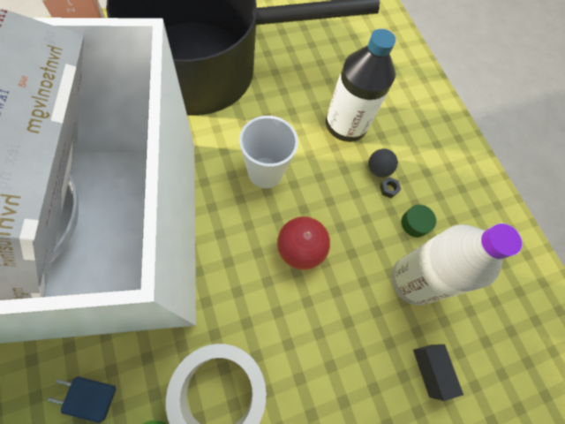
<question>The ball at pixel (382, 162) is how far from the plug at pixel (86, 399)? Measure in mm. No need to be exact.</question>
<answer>469</answer>
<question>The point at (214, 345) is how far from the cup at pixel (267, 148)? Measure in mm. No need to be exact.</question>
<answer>275</answer>
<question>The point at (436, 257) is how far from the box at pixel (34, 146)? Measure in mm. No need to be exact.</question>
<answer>372</answer>
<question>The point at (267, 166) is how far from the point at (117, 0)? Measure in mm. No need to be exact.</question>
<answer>326</answer>
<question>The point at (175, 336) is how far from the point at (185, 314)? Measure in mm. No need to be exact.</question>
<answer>85</answer>
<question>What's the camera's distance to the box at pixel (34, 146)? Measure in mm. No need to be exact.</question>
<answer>266</answer>
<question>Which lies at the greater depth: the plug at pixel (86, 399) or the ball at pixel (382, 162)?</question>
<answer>ball</answer>
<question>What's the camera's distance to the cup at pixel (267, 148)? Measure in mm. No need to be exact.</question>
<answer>523</answer>
